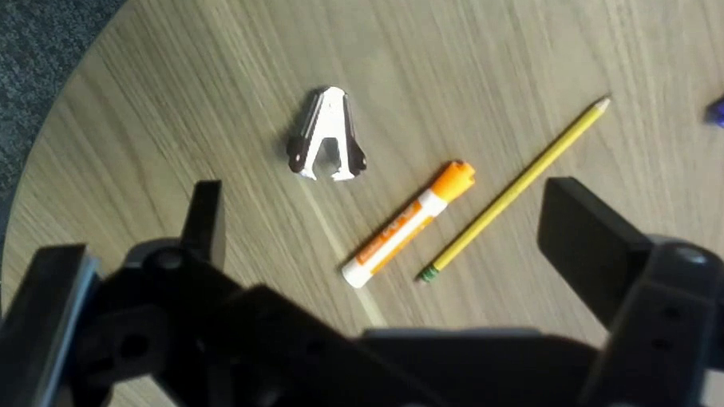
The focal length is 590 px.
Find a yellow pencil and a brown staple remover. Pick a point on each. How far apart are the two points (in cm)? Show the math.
Yellow pencil: pixel (516, 188), depth ≈ 40.7 cm
Brown staple remover: pixel (331, 120), depth ≈ 37.1 cm
Difference in the image plane ≈ 13.9 cm
Depth difference = 40.7 - 37.1 = 3.6 cm
Distance = √(difference in the image plane² + depth difference²) = √(13.9² + 3.6²) = 14.4 cm
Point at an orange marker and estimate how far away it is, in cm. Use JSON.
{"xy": [409, 223], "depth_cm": 41.1}
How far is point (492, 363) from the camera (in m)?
0.090
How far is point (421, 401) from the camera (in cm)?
7.2
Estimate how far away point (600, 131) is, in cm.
39.0
